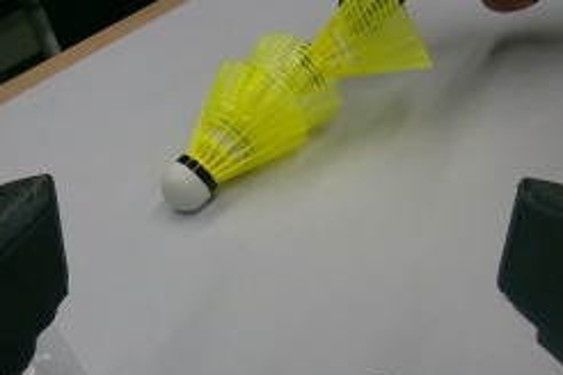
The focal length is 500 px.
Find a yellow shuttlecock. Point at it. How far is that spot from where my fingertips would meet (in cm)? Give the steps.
Where the fingertips would meet: pixel (292, 247), depth ~ 11.2 cm
Yellow shuttlecock: pixel (275, 99), depth ~ 26.4 cm
Forward = object depth - fingertip depth = 26.4 - 11.2 = 15.2 cm
Right of the fingertips ~ 0.6 cm
Down from the fingertips ~ -7.0 cm
Total distance = sqrt(forward**2 + right**2 + down**2) = sqrt(15.2**2 + 0.6**2 + (-7.0)**2) = 16.7 cm
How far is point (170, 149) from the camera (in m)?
0.327
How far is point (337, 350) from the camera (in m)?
0.191
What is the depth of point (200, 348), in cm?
20.3
